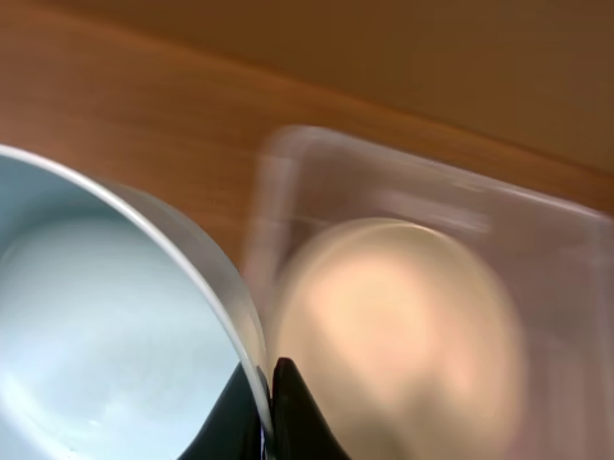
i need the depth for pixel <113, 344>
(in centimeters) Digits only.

12

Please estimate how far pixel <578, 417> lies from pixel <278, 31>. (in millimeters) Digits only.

486

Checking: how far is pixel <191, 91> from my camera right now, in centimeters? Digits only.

40

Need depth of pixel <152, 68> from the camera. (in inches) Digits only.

16

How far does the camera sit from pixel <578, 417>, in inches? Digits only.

17

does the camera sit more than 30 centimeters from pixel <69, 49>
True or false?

True.

